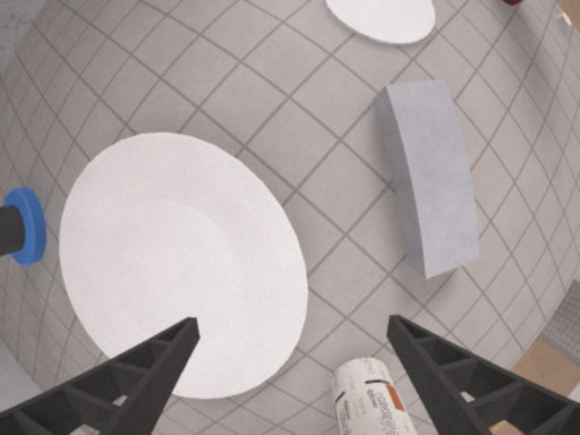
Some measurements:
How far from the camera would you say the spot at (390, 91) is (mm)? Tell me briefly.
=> The depth is 142 mm.
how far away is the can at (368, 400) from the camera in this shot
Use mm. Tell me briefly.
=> Somewhere near 144 mm.
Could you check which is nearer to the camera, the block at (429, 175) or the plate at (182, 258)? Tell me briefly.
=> the block
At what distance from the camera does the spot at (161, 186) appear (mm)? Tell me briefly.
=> About 177 mm from the camera.
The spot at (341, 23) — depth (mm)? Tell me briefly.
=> Estimated at 165 mm.
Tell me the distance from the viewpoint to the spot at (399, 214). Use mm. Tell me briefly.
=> It's about 184 mm away.
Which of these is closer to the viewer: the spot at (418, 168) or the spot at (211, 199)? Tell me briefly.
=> The spot at (418, 168) is nearer.
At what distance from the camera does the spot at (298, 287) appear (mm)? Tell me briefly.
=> Roughly 168 mm.
